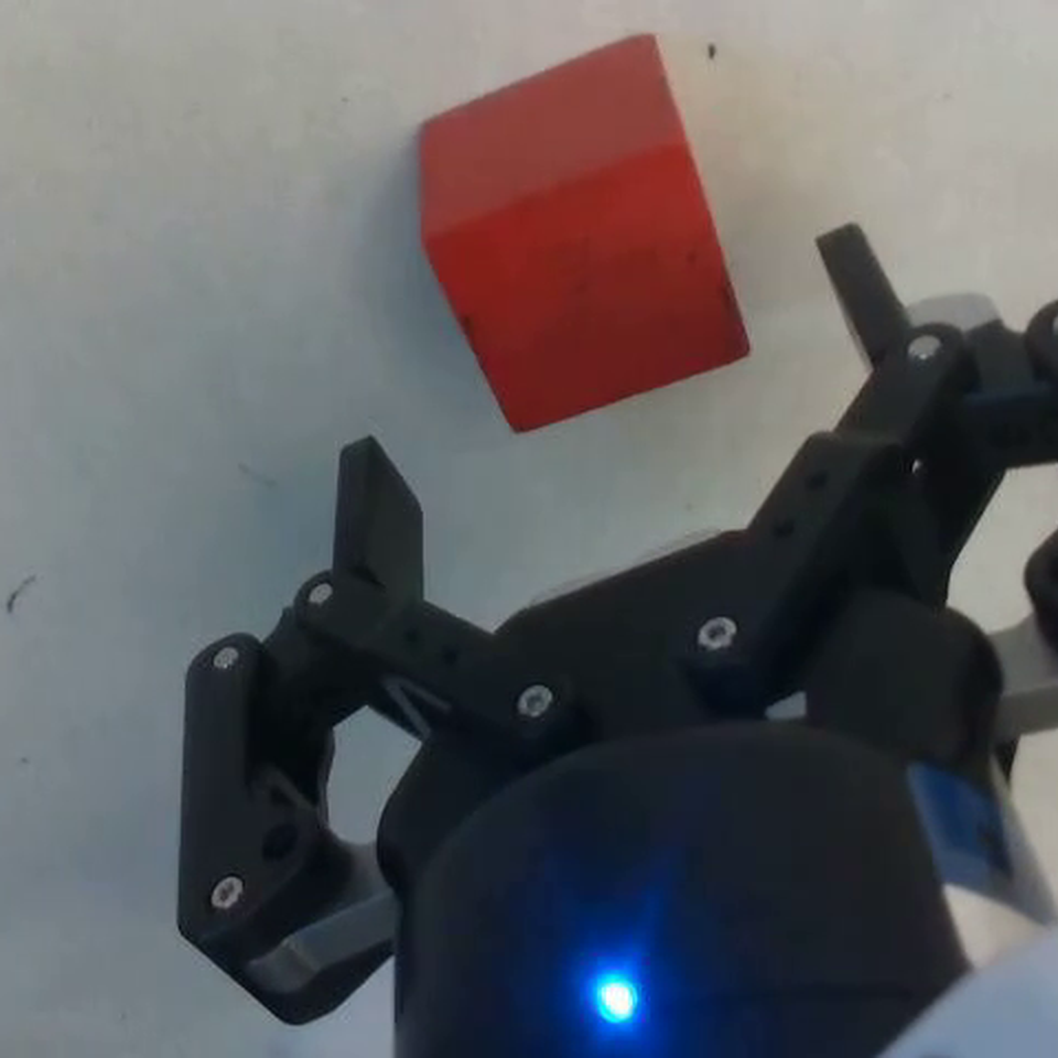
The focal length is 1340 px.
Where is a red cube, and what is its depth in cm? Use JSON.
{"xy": [576, 228], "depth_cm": 24.0}
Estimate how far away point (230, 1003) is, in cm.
49.8
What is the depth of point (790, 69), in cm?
27.2
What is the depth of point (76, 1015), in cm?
50.2
